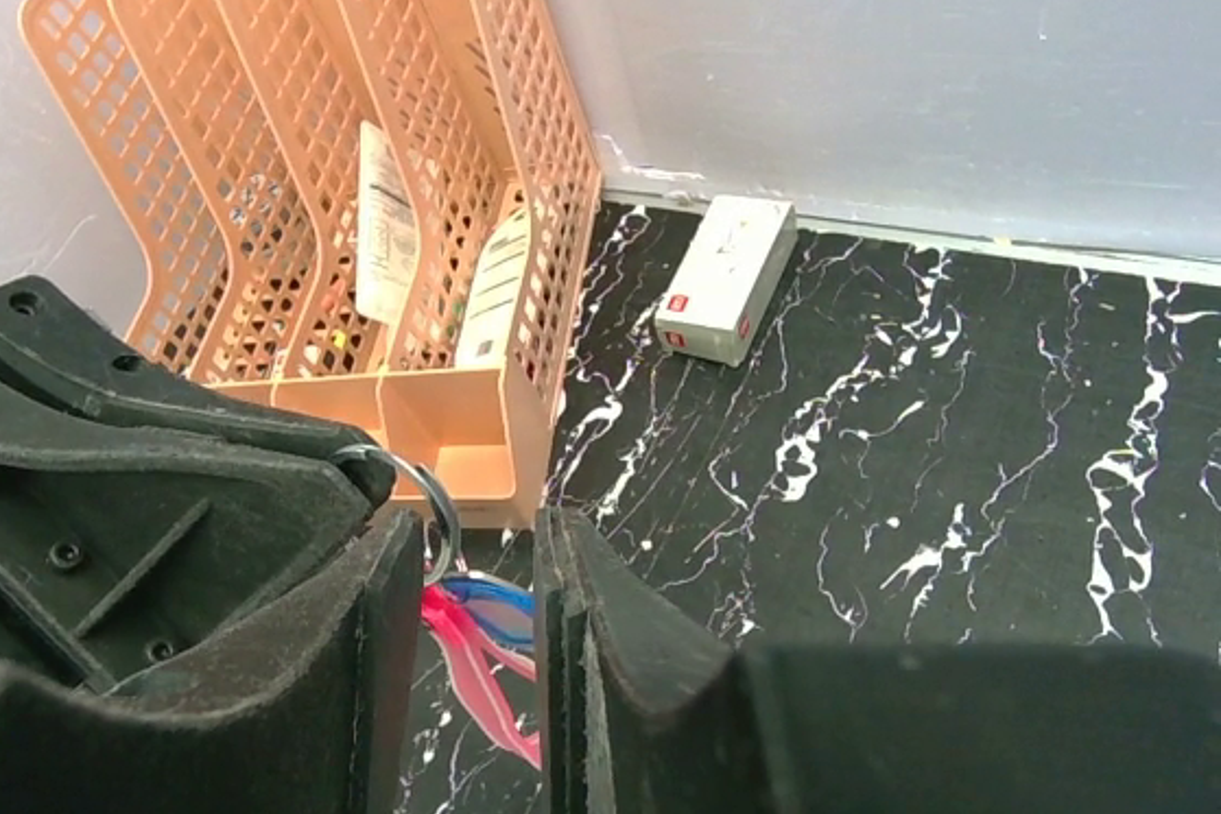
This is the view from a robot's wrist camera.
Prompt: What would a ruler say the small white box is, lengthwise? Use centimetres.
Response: 11.6 cm

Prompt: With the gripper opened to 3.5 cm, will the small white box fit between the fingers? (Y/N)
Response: N

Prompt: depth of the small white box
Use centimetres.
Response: 54.1 cm

